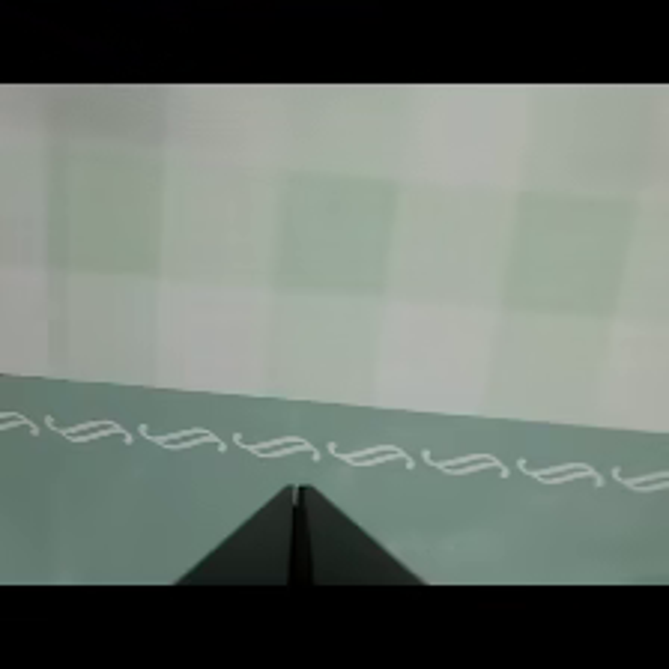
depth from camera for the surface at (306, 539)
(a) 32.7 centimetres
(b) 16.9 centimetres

b

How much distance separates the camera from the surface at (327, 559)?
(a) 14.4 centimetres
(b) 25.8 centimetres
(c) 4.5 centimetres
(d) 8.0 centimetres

a

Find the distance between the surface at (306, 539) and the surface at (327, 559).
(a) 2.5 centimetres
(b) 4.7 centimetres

a

